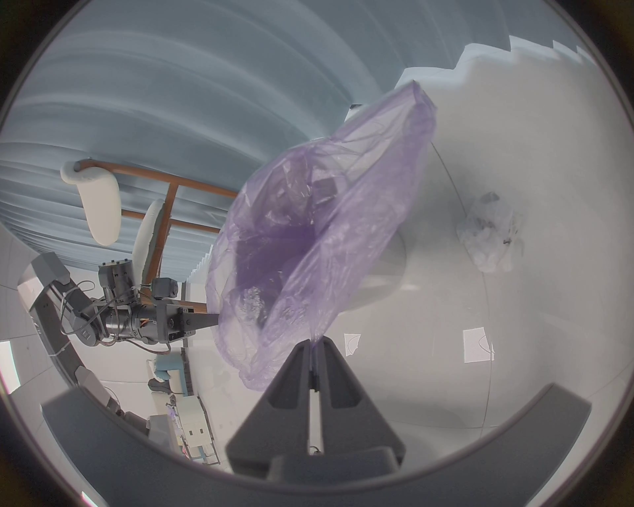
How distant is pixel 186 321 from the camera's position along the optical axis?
18.3 cm

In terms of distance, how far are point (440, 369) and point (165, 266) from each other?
2.502 meters

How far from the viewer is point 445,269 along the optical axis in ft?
0.823

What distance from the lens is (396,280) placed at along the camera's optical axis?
12.16 inches

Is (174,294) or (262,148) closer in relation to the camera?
(174,294)

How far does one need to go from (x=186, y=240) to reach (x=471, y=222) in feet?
5.049

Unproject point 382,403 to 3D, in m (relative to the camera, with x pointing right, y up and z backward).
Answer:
(0.142, -0.313, -0.274)

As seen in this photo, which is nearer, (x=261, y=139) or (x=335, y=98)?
(x=335, y=98)

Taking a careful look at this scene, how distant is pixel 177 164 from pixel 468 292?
0.827 m

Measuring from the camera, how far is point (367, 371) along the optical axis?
0.318 metres

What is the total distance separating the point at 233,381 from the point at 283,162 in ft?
3.830

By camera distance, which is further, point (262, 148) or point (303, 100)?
point (262, 148)

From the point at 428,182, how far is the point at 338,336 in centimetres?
39.3

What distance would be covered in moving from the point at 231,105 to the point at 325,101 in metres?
0.263

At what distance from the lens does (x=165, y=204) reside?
1.416ft

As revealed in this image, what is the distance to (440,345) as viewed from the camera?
0.765ft

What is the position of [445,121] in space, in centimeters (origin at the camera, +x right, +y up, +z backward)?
(28.2, 29.0, -25.3)

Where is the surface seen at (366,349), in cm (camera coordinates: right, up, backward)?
(11.0, -20.4, -33.0)

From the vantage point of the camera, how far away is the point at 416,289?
28.2 centimetres

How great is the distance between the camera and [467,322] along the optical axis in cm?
21.0

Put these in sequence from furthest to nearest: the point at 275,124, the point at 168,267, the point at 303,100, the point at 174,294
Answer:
the point at 168,267 → the point at 275,124 → the point at 303,100 → the point at 174,294

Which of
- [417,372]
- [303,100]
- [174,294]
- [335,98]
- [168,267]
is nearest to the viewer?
[174,294]

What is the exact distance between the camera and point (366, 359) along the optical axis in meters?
0.324
